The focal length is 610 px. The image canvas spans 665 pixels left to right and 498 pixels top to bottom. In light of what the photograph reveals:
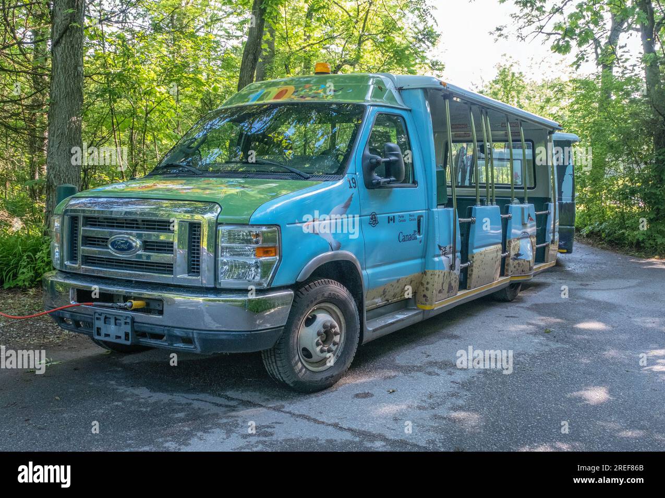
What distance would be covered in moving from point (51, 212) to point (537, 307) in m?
7.00

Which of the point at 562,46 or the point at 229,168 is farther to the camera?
the point at 562,46

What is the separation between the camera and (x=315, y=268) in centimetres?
481

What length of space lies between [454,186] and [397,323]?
1.64m

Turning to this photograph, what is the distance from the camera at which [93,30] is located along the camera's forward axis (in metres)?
10.1

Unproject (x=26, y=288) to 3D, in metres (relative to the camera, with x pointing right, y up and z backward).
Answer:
(-4.03, -0.52, -8.05)

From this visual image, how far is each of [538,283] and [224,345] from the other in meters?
8.34

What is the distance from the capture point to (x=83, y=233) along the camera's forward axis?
4935 millimetres

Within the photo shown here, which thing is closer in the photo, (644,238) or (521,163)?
(521,163)

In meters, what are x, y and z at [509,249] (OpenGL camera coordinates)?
(2.52, 0.00, -8.70)

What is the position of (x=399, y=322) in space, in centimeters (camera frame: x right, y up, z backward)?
(67, -73, -608)

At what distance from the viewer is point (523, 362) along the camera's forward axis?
6072mm

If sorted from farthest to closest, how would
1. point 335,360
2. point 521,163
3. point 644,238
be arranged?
point 644,238 > point 521,163 > point 335,360

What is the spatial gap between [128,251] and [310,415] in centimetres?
186

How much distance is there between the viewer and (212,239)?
4357mm

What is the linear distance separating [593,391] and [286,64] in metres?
12.1

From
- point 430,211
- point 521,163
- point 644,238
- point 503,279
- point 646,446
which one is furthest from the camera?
point 644,238

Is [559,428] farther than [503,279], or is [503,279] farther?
[503,279]

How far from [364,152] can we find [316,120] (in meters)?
0.60

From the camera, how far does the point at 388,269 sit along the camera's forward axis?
587 centimetres

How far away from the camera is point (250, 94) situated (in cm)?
656

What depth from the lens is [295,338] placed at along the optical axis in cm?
479

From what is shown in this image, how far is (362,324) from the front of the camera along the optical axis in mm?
5552
